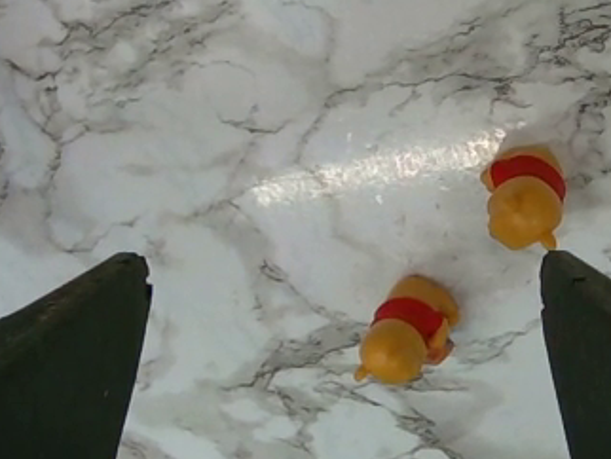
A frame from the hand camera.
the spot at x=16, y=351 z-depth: 10 cm
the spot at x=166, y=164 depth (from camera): 34 cm
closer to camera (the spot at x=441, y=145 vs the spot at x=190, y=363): the spot at x=441, y=145
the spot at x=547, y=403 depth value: 32 cm
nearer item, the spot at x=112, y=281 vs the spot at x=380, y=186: the spot at x=112, y=281
